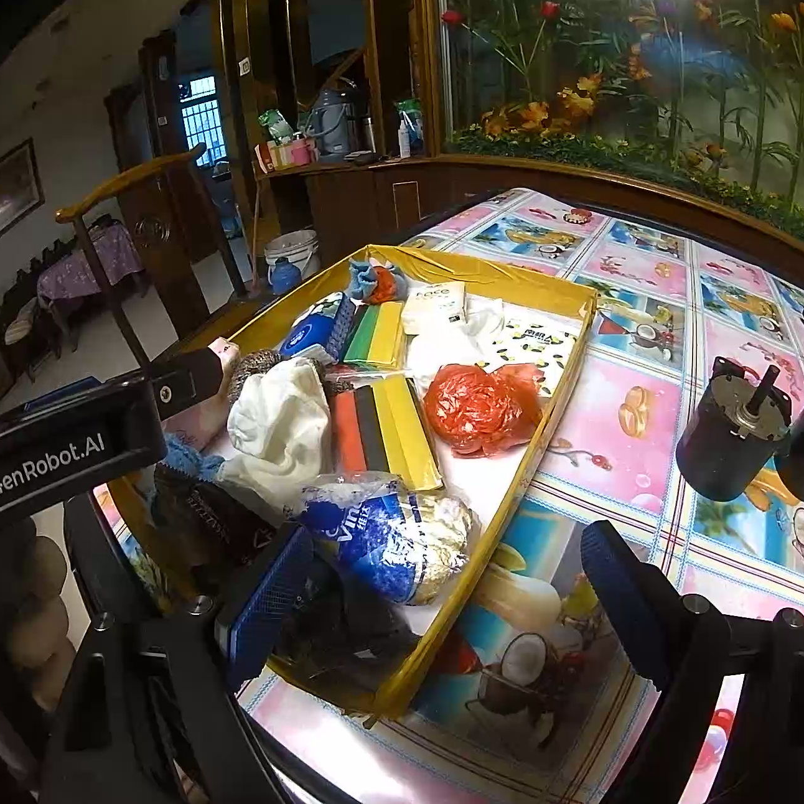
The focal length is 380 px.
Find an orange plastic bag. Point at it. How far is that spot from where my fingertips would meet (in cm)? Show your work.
Where the fingertips would meet: at (450, 528), depth ≈ 12.9 cm
Orange plastic bag: at (483, 414), depth ≈ 20.4 cm
Ahead = object depth − fingertip depth = 20.4 − 12.9 = 7.5 cm
Right of the fingertips ≈ 1.8 cm
Down from the fingertips ≈ -4.1 cm
Straight-line distance = √(ahead² + right² + down²) = √(7.5² + 1.8² + (-4.1)²) = 8.7 cm
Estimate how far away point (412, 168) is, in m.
1.264
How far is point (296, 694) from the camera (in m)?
0.132
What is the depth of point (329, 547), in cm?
14.8
